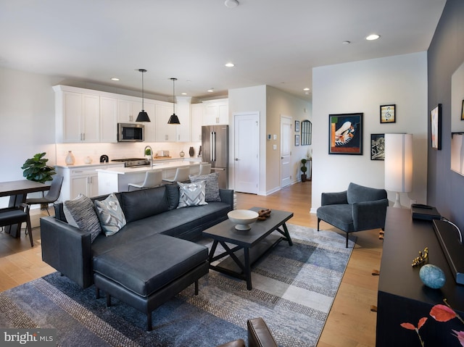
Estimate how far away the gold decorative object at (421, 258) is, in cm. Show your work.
Edges: (427, 247), (413, 267)
Real size ≈ 14.3 cm
Size in pixels = sqrt((427 - 413)^2 + (267 - 247)^2) = 24 px
Focal length ≈ 270 px
Depth = focal length * real size / size in pixels = 270 * 14.3 / 24 = 160.9 cm
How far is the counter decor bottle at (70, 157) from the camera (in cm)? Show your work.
Edges: (69, 150), (69, 165)
Real size ≈ 33.1 cm
Size in pixels = 165 - 150 = 15 px
Depth = focal length * real size / size in pixels = 270 * 33.1 / 15 = 595.8 cm
